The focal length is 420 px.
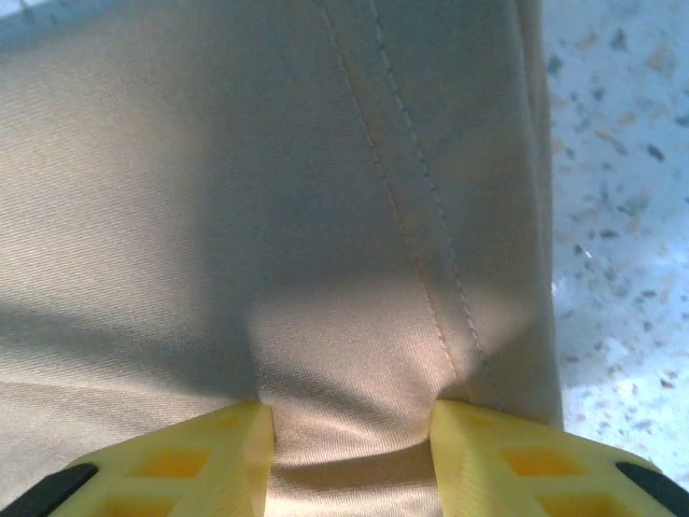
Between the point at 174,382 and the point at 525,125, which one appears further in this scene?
the point at 174,382

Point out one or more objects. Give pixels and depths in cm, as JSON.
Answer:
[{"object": "tan t-shirt", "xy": [270, 194], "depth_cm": 6.9}]

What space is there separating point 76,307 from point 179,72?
4.8cm

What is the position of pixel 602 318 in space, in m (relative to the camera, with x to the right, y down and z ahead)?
(0.050, 0.011, 0.081)

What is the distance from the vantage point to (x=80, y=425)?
0.096 m

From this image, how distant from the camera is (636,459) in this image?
0.208 ft

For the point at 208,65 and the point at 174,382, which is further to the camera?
the point at 174,382

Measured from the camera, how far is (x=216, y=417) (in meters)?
0.080

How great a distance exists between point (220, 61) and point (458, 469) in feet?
0.254

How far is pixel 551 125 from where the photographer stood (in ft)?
0.212

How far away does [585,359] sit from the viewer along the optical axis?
0.284 ft

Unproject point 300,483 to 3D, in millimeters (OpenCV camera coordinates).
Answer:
(-11, 52, 99)

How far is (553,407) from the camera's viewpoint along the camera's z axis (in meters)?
0.085

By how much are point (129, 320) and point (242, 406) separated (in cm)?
2.8

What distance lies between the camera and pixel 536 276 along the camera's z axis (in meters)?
0.073

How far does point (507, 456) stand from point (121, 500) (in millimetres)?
58

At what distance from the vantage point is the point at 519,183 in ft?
0.217
